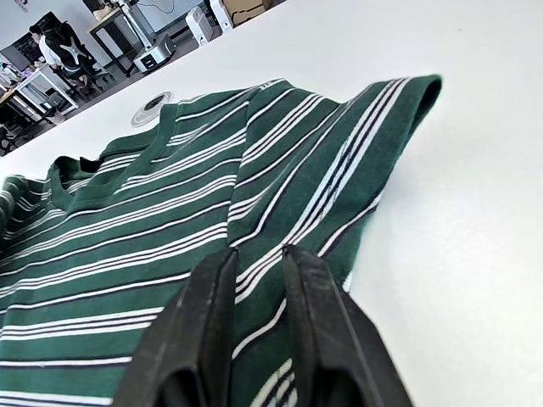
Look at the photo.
Input: Roughly how far is point x=209, y=193 from point x=371, y=264 in the actual scene?
Output: 10.4 centimeters
Input: what is distance of point x=371, y=264 to the camera
Output: 10.8 centimeters
Input: Find the real distance, not the image one, between point x=84, y=376 and point x=75, y=361.
Output: 1.2 centimeters
Input: Guess how far point x=333, y=158 is from the lens.
Output: 11.8 centimeters
Input: Along the viewing direction, how far away is point x=13, y=279?
Output: 21.0 centimeters
Input: point x=209, y=193 or point x=84, y=376 nearer to camera
Output: Point x=84, y=376
